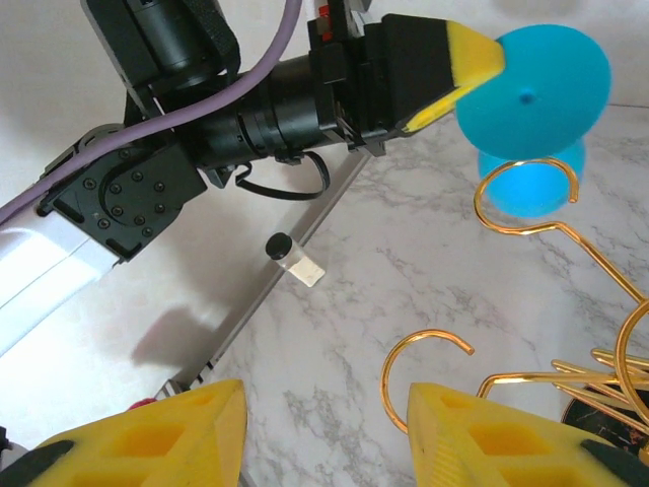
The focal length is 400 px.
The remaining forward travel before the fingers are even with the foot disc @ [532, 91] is 0.163 metres.
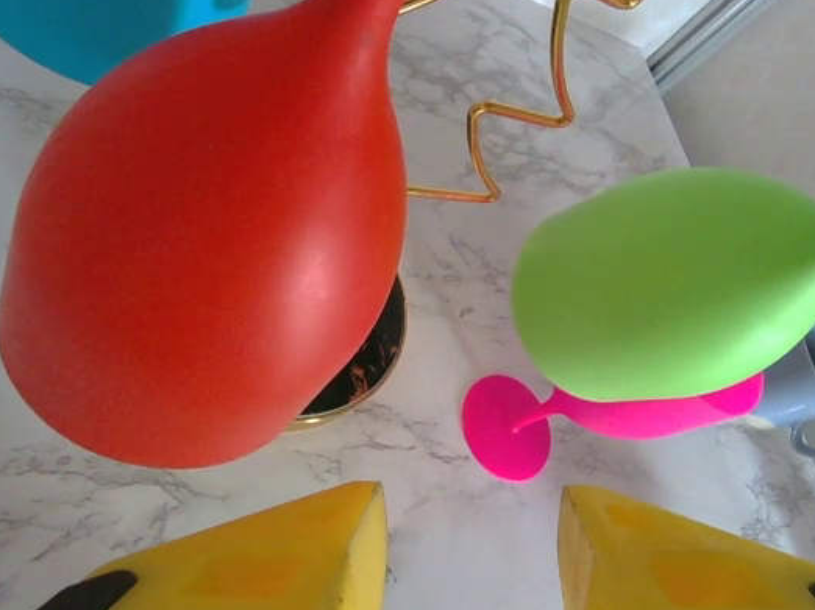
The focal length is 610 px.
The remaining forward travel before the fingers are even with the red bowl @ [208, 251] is 0.032 metres.
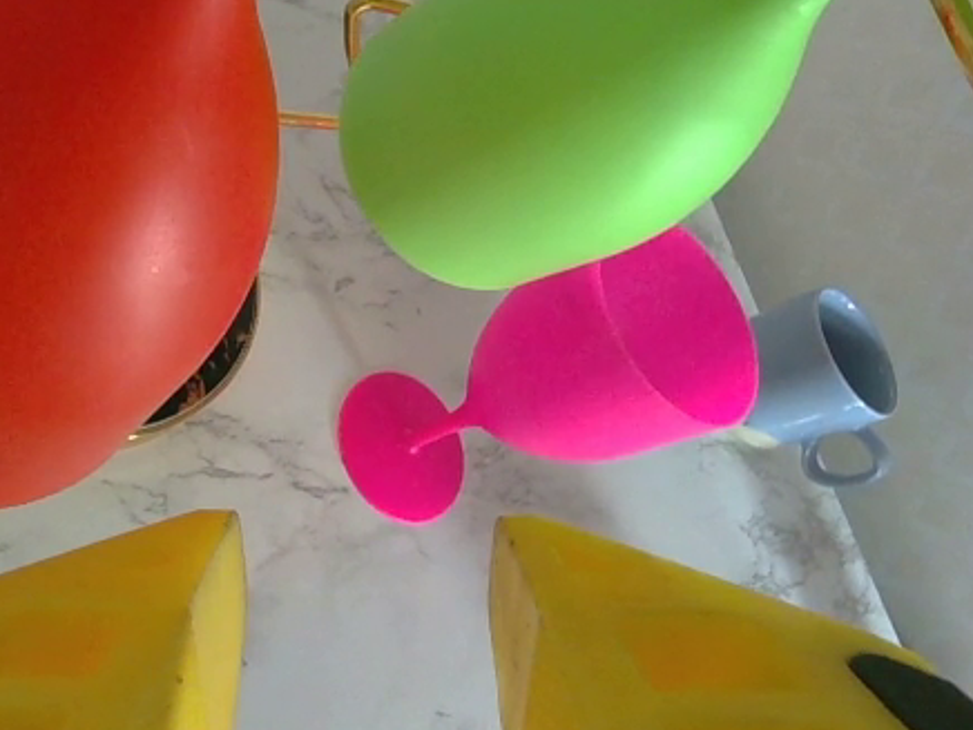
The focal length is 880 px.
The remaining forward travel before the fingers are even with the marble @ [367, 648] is 0.176 metres.
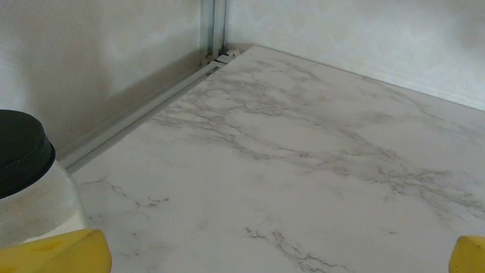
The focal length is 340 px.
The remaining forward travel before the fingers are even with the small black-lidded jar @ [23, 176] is 0.036 metres.
